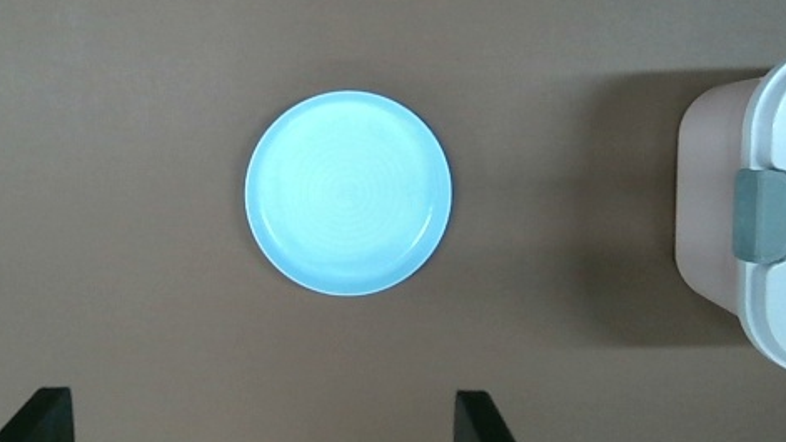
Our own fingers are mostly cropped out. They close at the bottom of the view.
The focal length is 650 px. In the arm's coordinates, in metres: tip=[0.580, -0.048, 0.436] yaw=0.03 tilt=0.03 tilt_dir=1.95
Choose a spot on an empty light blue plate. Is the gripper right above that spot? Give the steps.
Empty light blue plate: pixel (349, 192)
Going straight down, the gripper lands at: (299, 223)
Gap right in the image ≈ 0.047 m
Gap up in the image ≈ 0.029 m
Image right, in the arm's axes = (cos(yaw), sin(yaw)) = (cos(0.03), sin(0.03)) = (1.000, 0.030)
Image up, in the arm's axes = (-sin(yaw), cos(yaw)) = (-0.030, 1.000)
Move = gap right × image right + gap up × image up = 0.047 × (1.000, 0.030) + 0.029 × (-0.030, 1.000) = (0.046, 0.030) m
Target = tip + move = (0.580, -0.048) + (0.046, 0.030) = (0.626, -0.018) m
Length of the move = √(0.046² + 0.030²) = 0.055 m
Lined up (within 0.02 m)? 0.055 ≥ 0.02, so no
